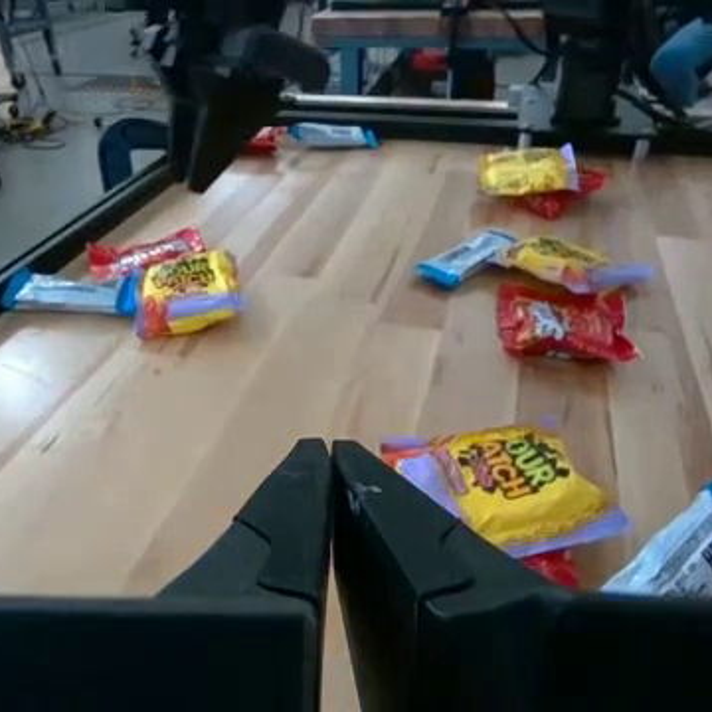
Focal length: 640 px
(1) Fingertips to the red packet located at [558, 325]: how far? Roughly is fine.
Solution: 28 centimeters.
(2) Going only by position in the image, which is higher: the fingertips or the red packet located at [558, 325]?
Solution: The red packet located at [558, 325].
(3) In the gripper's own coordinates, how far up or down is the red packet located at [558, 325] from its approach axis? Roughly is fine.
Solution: Down 5 centimeters.
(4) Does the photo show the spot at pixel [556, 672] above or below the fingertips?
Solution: Below.
